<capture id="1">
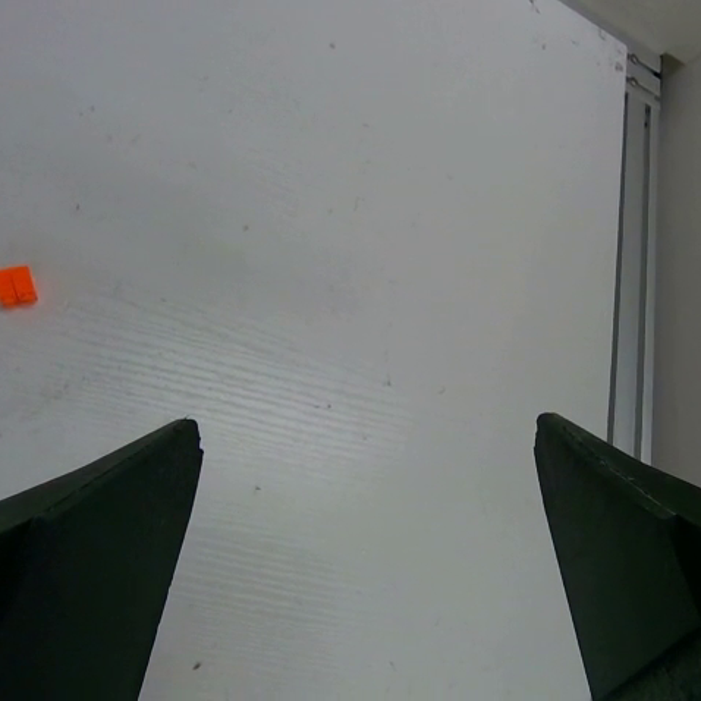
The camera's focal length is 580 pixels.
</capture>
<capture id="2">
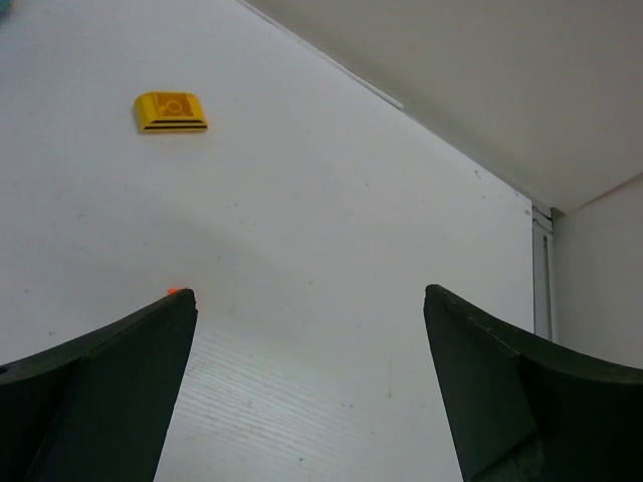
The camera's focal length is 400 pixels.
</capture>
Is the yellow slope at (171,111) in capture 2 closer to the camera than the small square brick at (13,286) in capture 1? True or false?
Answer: false
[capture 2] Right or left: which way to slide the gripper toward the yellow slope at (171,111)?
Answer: left
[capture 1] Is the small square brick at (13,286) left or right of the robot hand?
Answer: left
